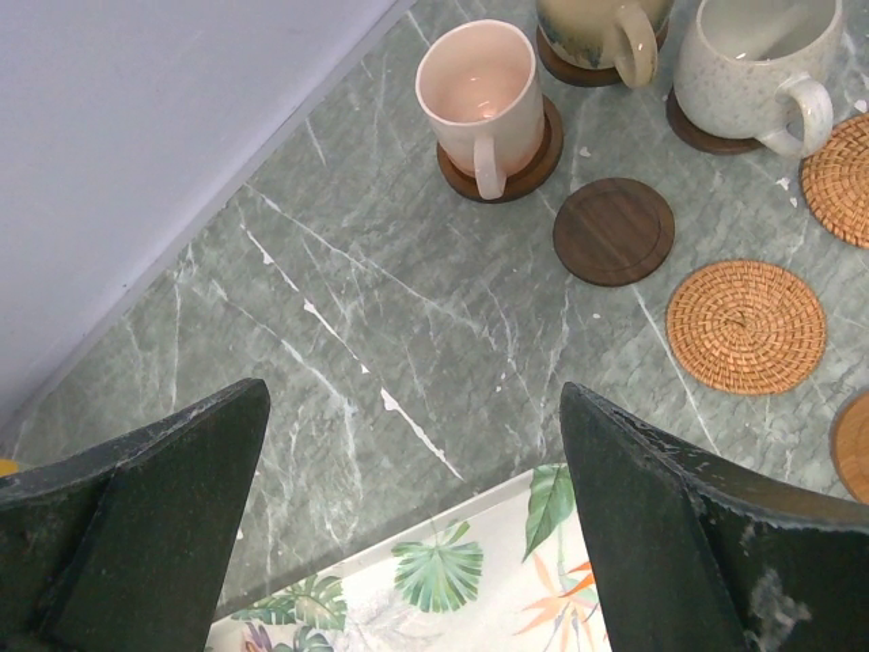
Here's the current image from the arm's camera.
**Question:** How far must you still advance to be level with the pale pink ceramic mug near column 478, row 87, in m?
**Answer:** 0.348

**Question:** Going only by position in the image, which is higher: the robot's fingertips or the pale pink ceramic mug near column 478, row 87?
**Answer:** the pale pink ceramic mug near column 478, row 87

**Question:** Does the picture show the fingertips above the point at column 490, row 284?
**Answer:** no

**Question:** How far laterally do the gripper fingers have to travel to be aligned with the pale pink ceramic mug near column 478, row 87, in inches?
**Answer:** right 1.2

